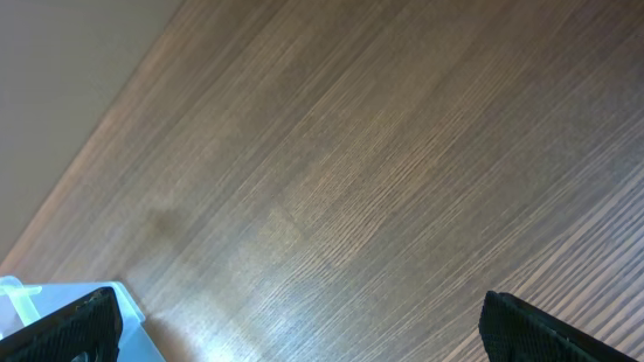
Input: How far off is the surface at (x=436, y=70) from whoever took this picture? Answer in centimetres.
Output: Its depth is about 37.1 centimetres.
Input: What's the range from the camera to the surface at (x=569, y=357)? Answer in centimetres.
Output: 6.8 centimetres from the camera.
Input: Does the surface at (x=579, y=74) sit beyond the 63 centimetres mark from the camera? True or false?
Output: False
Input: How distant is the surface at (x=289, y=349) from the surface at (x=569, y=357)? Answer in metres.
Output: Roughly 0.362 metres in a straight line.
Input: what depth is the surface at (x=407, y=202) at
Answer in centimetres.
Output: It's about 36.8 centimetres away.
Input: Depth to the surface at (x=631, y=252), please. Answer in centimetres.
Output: Approximately 30.8 centimetres.
